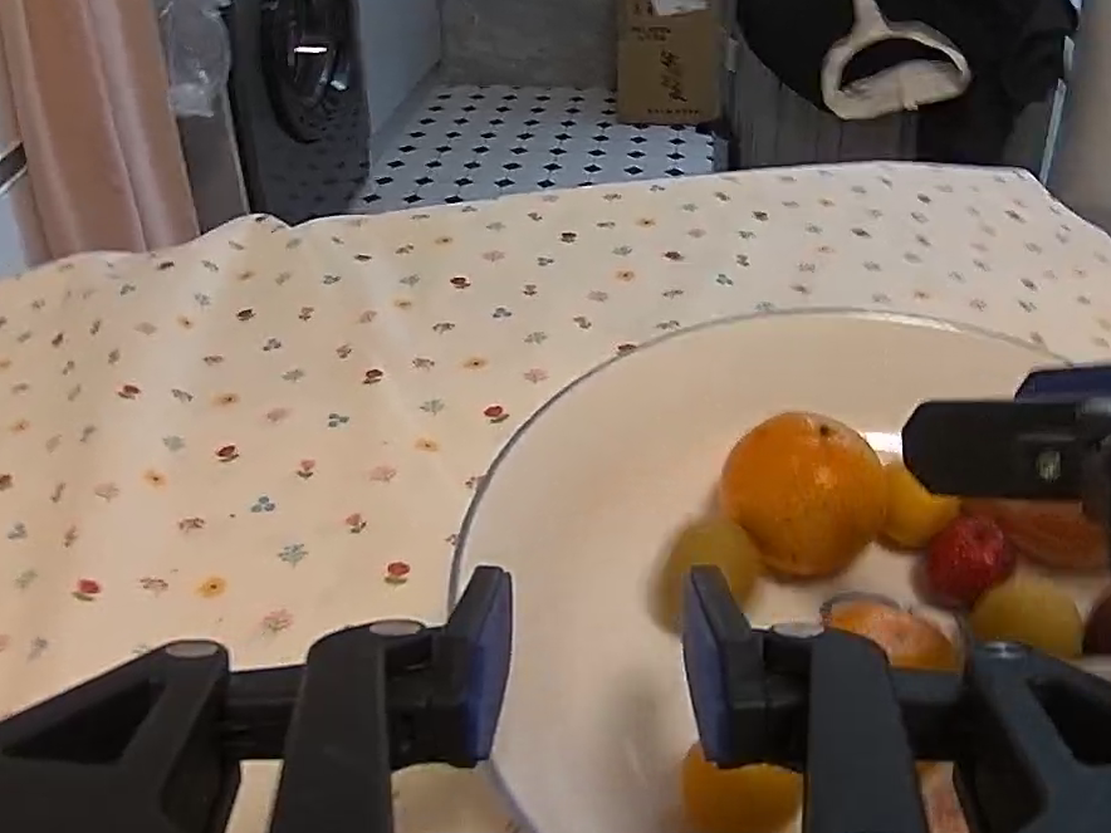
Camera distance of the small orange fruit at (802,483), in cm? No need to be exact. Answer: About 22 cm
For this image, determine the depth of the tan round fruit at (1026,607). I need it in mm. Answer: About 199 mm
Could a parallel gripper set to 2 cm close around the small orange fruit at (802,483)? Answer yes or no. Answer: No
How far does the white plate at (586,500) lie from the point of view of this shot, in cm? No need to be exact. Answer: About 23 cm
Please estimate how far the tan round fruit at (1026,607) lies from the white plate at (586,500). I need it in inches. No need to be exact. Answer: About 4 in
